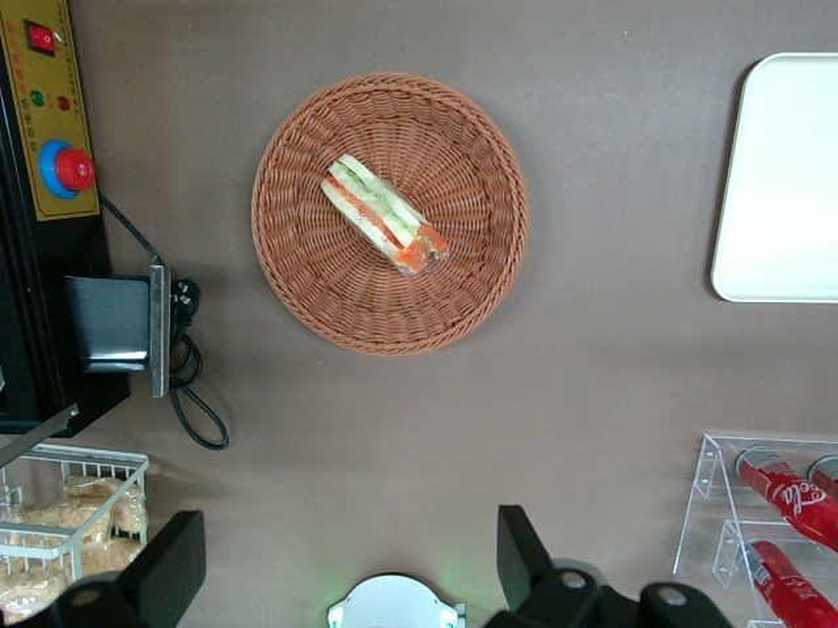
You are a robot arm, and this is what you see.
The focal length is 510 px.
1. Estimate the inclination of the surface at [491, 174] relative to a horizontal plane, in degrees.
55
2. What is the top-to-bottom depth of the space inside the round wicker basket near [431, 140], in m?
0.048
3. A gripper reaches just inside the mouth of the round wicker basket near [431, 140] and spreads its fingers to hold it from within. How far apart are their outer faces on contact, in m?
0.273
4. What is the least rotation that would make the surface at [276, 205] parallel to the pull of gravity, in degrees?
47
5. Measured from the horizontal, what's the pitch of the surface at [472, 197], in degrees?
10
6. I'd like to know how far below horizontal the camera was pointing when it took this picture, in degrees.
77
